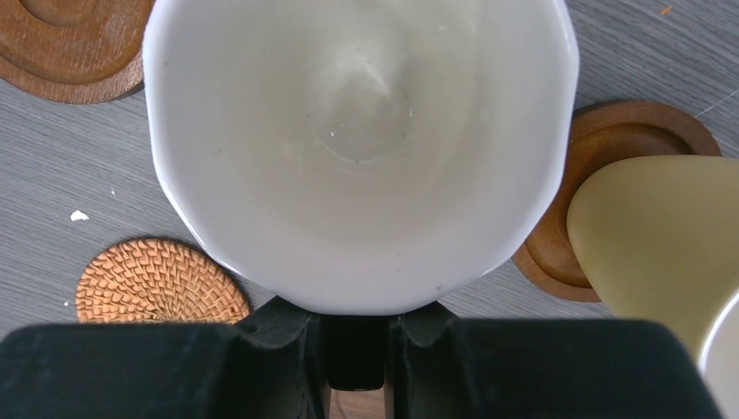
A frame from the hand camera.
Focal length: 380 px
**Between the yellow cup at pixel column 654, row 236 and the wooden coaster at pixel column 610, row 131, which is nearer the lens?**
yellow cup

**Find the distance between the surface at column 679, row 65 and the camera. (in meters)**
0.177

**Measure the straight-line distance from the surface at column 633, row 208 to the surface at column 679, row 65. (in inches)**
3.5

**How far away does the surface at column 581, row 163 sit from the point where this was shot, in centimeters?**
18.7

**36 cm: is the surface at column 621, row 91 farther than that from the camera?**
No.

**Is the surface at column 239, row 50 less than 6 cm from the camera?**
No.

